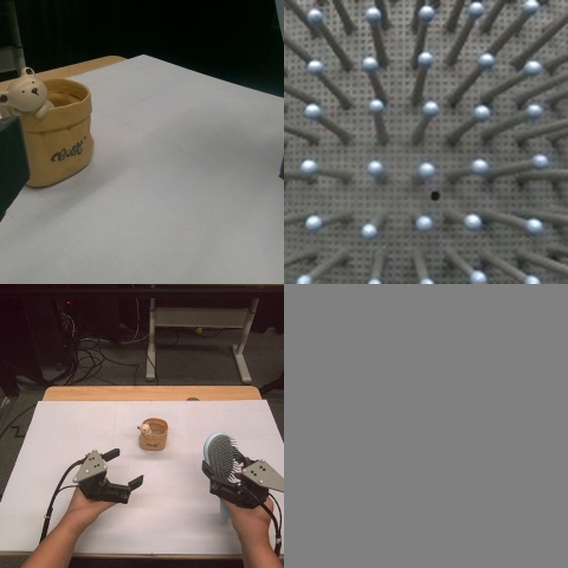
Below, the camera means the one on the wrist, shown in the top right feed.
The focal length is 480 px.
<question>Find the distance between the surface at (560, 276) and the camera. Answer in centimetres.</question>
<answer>The depth is 8.3 centimetres.</answer>
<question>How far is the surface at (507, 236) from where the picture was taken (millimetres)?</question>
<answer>It's roughly 82 millimetres from the lens.</answer>
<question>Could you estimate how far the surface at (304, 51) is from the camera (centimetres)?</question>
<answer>Its depth is about 8.0 centimetres.</answer>
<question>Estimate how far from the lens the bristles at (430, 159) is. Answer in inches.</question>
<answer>It's about 3.3 inches away.</answer>
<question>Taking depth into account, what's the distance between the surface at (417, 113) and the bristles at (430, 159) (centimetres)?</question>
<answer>Close to 0.8 centimetres.</answer>
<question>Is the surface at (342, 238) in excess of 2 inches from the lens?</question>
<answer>yes</answer>
